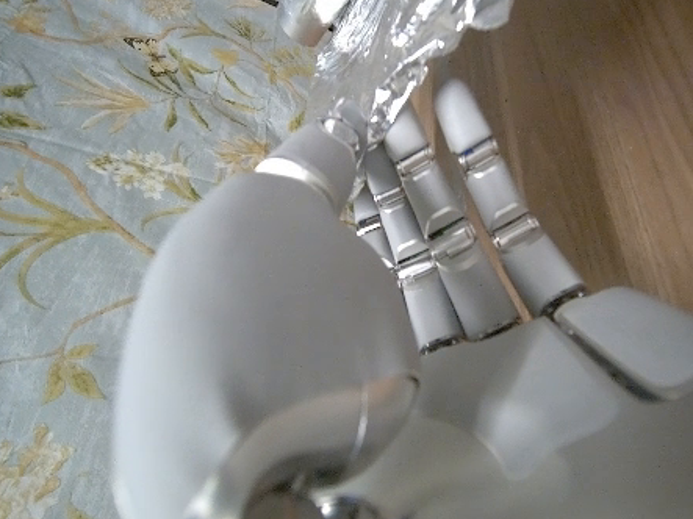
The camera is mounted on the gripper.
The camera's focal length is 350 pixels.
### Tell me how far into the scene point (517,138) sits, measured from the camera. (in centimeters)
around 29.3 centimeters

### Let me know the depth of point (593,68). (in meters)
around 0.229 meters

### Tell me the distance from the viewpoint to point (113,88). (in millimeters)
around 554 millimeters

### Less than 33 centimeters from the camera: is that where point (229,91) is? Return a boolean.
false

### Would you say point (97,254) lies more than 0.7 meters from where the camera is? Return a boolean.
false

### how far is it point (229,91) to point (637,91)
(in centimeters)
around 59.5 centimeters

